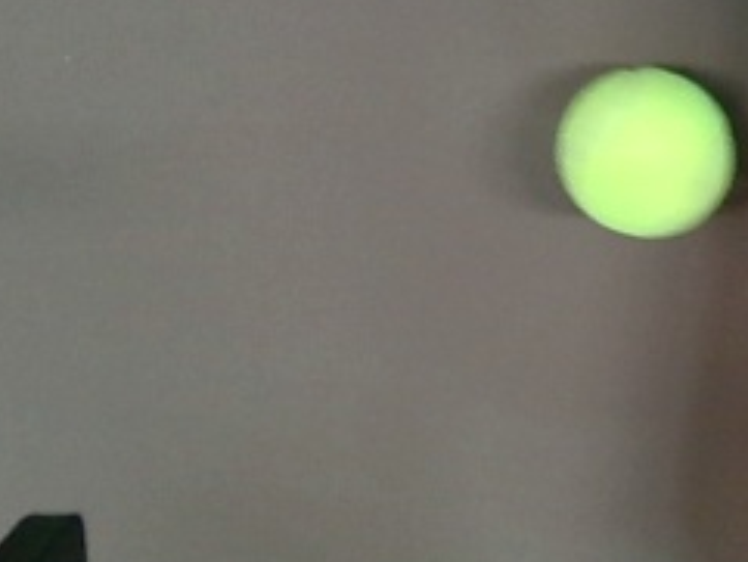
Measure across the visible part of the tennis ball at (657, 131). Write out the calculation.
Actual size ≈ 6.7 cm
Edge pixels: (657, 66), (657, 237)
Size in the image = 237 - 66 = 171 px
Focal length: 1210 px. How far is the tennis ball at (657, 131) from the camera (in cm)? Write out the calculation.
Distance from the camera = focal length × actual size / size in the image = 1210 × 6.7 / 171 = 47.4 cm
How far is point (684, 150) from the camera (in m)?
0.46
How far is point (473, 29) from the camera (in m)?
0.48
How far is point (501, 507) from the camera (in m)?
0.57
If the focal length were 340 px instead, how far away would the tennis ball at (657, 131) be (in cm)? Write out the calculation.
Distance from the camera = focal length × actual size / size in the image = 340 × 6.7 / 171 = 13.3 cm
